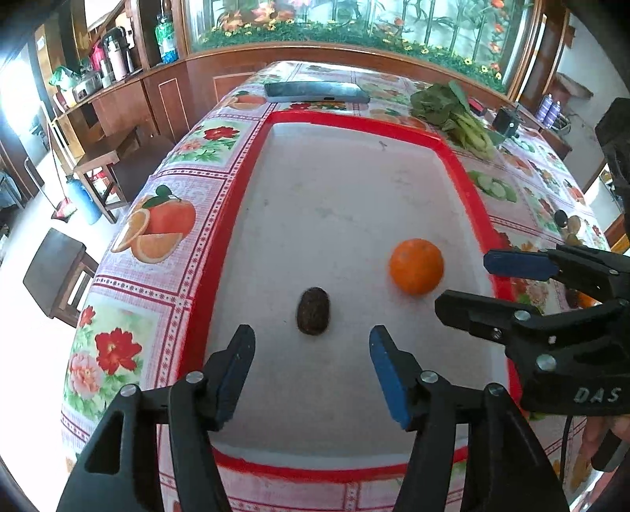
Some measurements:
physical length of the dark wrinkled date	2.7 cm
distance the red-rimmed tray seen at column 244, row 173 to the phone seen at column 317, row 92	24.2 cm
grip width for the dark wrinkled date	1.9 cm
